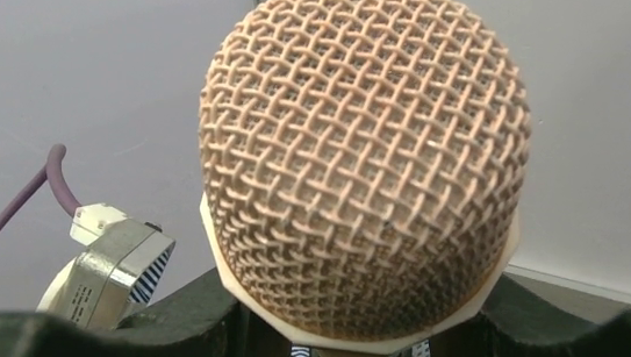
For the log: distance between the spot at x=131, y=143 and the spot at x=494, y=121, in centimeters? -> Approx. 78.5 cm
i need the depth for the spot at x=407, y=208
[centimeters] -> Approx. 7.1 cm
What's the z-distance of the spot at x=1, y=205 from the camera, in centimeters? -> Approx. 70.1 cm
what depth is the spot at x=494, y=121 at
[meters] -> Approx. 0.074 m
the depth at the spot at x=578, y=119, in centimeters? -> Approx. 59.5 cm
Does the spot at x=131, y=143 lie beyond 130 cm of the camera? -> No
